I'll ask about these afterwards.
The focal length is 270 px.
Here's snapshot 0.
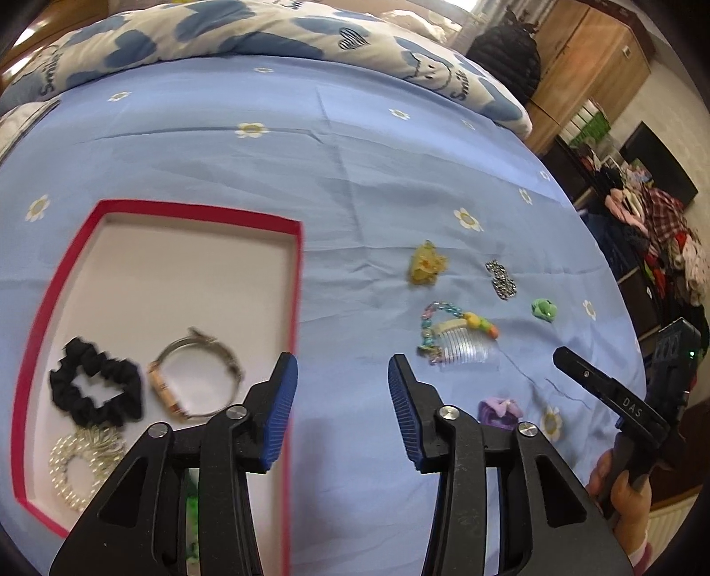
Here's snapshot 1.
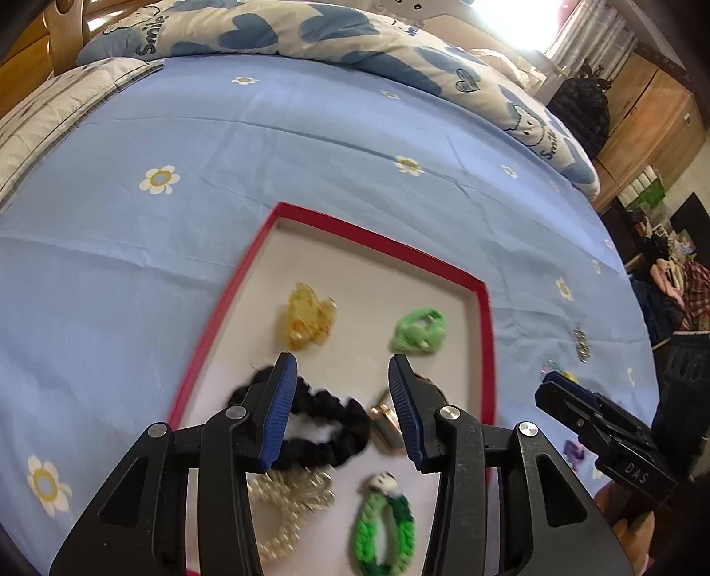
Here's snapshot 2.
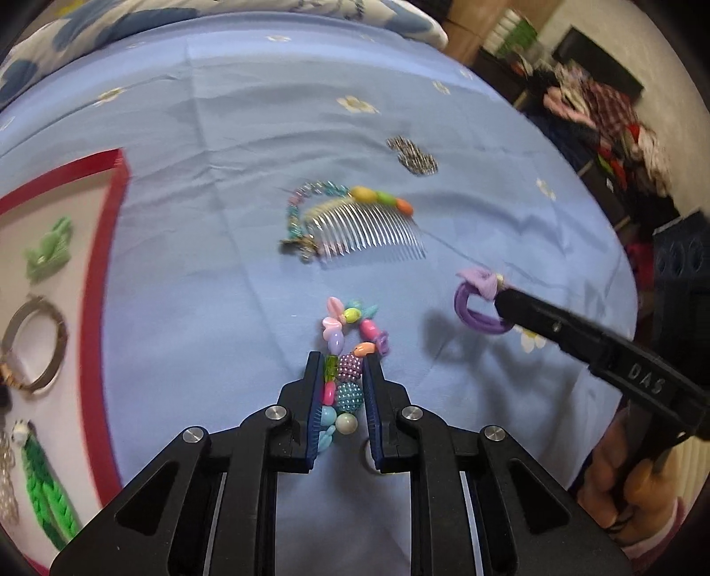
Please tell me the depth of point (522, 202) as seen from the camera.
Point (522, 202) sits about 27.8 centimeters away.

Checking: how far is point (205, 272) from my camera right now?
I'd estimate 14.0 centimeters.

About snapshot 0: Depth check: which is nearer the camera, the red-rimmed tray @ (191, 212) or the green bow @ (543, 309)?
The red-rimmed tray, I think.

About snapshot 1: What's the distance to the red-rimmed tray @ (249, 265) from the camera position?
19.5 centimeters.

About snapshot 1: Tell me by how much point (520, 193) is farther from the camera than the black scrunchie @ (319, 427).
About 29.6 centimeters further away.

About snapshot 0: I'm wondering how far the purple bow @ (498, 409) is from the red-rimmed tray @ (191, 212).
Looks like 32.3 centimeters.

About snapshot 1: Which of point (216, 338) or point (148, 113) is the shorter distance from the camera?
The closer one is point (216, 338).

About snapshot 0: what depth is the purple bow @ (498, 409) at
I'd estimate 19.7 centimeters.

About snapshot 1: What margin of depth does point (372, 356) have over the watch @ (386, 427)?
Point (372, 356) is 3.9 centimeters farther back.

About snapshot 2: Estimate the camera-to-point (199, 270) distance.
Its depth is about 13.9 centimeters.

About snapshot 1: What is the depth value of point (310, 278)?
It's 22.1 centimeters away.

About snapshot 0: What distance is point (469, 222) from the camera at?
Looks like 35.6 centimeters.

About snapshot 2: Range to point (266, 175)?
Looks like 18.5 centimeters.

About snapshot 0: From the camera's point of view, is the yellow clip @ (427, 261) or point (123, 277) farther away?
Looks like the yellow clip @ (427, 261).

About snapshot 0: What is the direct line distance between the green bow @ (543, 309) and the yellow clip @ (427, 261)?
Just about 19.5 centimeters.

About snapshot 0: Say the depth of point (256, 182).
Roughly 26.9 centimeters from the viewpoint.

